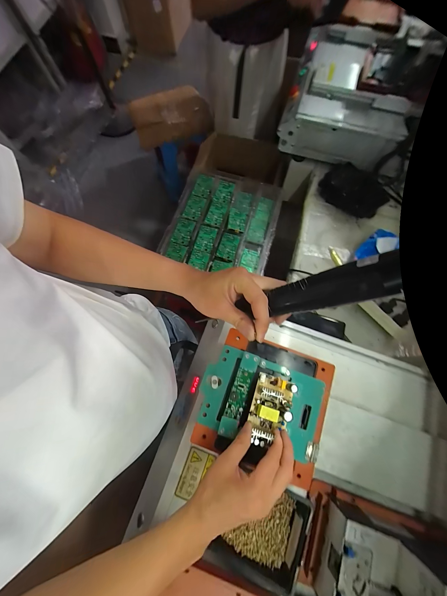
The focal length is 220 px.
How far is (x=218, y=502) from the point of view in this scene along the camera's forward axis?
0.269 meters

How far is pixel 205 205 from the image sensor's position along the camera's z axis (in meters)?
0.817

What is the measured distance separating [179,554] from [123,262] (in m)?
0.371

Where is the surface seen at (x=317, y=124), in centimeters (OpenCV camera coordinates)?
(27.9, -51.4, 66.5)

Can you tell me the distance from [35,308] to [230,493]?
296 millimetres

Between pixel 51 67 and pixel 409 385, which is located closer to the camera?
pixel 409 385

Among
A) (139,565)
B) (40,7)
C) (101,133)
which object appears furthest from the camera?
(101,133)

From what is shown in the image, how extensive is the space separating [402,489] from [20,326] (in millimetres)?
587

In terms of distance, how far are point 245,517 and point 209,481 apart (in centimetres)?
5.5

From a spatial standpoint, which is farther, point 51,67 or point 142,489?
point 51,67

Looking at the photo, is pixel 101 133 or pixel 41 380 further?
pixel 101 133

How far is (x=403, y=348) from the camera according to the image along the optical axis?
1.973 ft

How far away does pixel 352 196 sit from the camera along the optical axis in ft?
2.257

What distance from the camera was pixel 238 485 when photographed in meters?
0.273

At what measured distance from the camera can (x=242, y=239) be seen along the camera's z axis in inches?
31.29

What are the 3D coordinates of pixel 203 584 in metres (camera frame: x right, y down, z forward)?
(-0.029, 0.419, 0.327)

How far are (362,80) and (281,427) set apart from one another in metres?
0.899

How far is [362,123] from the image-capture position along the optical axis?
2.233 ft

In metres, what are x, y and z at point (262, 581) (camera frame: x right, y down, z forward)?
(0.056, 0.409, 0.323)

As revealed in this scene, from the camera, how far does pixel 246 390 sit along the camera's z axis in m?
0.382

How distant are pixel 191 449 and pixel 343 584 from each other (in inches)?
10.73

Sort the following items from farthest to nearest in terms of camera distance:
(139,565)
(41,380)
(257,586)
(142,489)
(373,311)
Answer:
1. (373,311)
2. (142,489)
3. (257,586)
4. (139,565)
5. (41,380)

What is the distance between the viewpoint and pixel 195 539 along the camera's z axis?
10.35 inches
